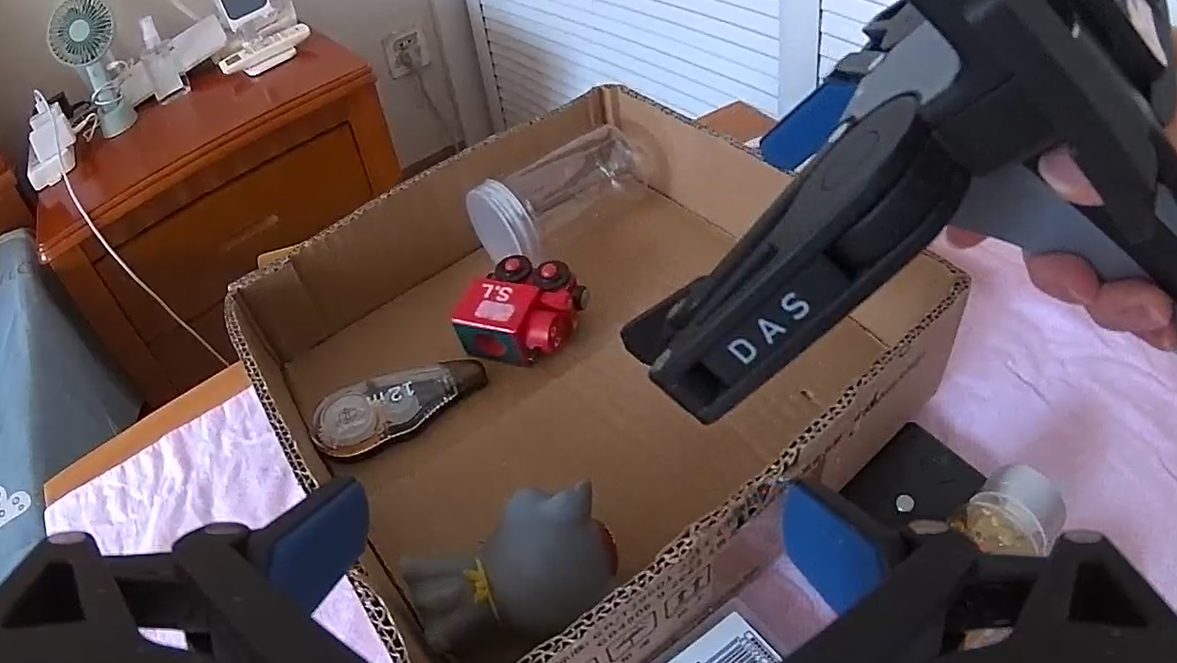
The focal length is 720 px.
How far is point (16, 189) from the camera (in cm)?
75.3
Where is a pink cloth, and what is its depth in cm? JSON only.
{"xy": [222, 467], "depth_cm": 34.0}
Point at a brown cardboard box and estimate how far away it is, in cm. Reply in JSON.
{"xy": [355, 305], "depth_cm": 38.2}
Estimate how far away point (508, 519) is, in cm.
24.4
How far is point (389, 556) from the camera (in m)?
0.277
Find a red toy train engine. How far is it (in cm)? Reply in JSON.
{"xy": [517, 314], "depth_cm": 33.2}
